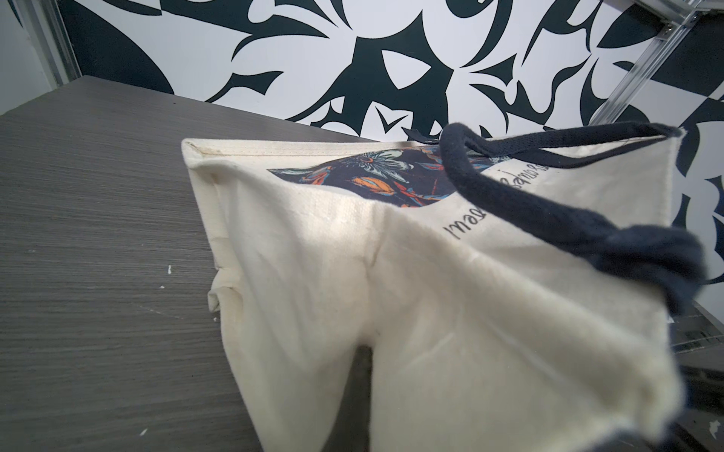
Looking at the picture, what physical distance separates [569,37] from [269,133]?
2.303 feet

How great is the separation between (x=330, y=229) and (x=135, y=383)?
0.629ft

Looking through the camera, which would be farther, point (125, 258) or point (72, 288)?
point (125, 258)

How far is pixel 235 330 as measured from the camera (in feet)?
0.621

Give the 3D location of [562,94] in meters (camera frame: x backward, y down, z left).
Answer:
(-0.666, -0.304, -0.512)

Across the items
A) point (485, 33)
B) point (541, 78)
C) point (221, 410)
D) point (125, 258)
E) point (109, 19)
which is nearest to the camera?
point (221, 410)

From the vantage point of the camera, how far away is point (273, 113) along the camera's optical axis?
556 millimetres

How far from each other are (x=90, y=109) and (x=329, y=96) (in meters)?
0.388

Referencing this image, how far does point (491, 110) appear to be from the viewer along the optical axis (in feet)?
2.143

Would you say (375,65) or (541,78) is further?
(541,78)

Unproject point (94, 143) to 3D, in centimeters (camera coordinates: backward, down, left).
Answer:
(-32.4, -8.9, 35.3)

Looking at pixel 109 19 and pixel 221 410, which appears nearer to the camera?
pixel 221 410

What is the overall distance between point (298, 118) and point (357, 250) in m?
0.549

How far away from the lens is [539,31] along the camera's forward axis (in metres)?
0.561

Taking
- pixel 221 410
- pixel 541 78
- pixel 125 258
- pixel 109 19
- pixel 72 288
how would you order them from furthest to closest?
1. pixel 541 78
2. pixel 109 19
3. pixel 125 258
4. pixel 72 288
5. pixel 221 410

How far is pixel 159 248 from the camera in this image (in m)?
0.246

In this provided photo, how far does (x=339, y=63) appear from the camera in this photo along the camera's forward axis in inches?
20.65

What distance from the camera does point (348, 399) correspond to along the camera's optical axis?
2.73 inches

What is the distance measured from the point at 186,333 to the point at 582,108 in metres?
0.972

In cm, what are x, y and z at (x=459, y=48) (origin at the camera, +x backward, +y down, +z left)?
(-55.1, -34.6, -19.7)

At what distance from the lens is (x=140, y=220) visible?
26.3 cm

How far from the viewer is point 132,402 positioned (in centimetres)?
16.4

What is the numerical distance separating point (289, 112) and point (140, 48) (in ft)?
0.872
